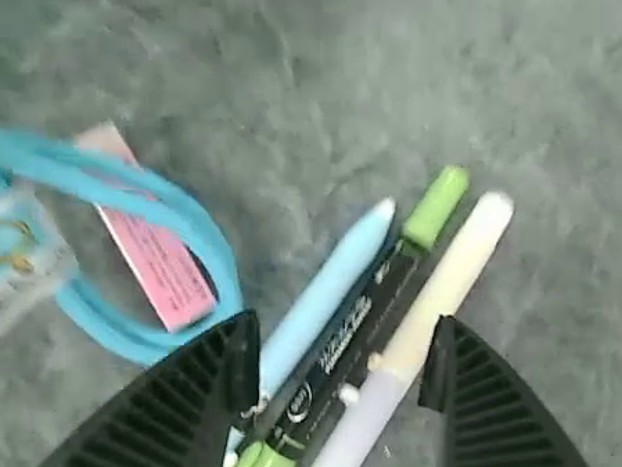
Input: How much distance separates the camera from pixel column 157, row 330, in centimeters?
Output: Approximately 18.3 cm.
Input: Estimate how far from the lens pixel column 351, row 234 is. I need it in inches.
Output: 7.5 in from the camera.
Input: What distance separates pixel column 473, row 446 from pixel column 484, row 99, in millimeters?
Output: The distance is about 138 mm.
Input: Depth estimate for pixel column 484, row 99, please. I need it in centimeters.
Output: Its depth is about 20.3 cm.
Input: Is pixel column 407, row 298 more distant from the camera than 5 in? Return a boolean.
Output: true
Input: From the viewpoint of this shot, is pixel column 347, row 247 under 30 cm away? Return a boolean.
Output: true
